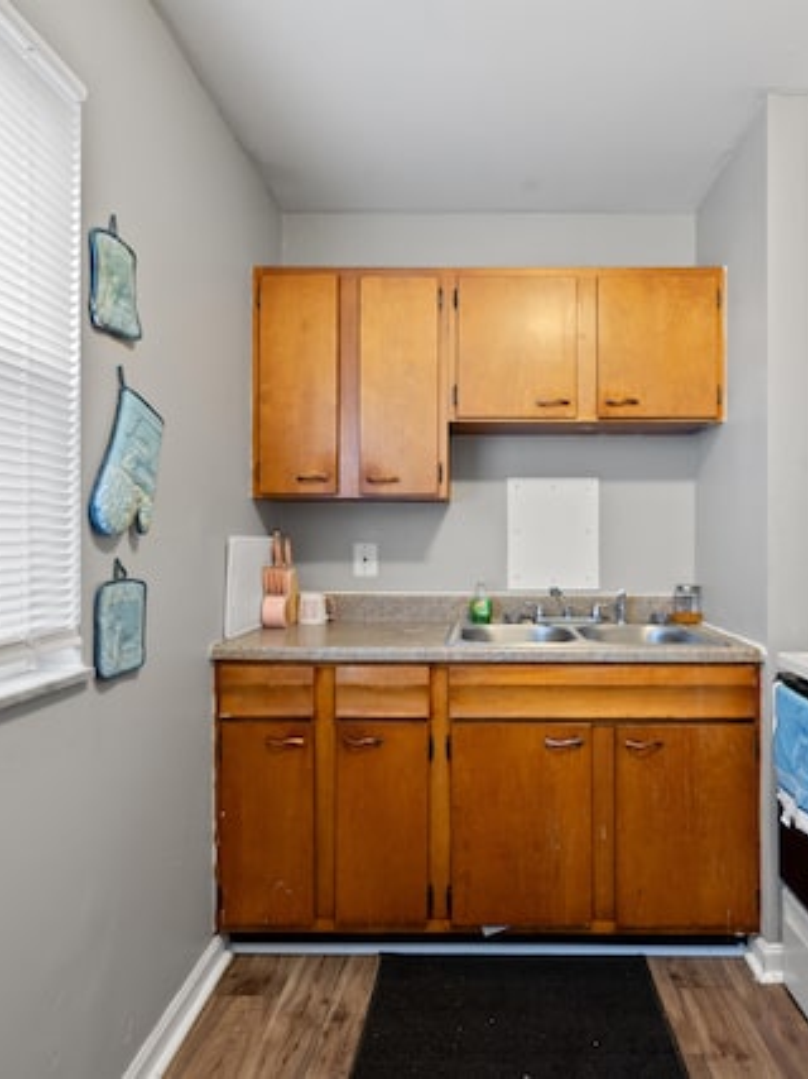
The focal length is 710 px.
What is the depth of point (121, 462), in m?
1.56
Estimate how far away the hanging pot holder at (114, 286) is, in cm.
149.7
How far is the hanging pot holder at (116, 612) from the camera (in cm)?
152.5
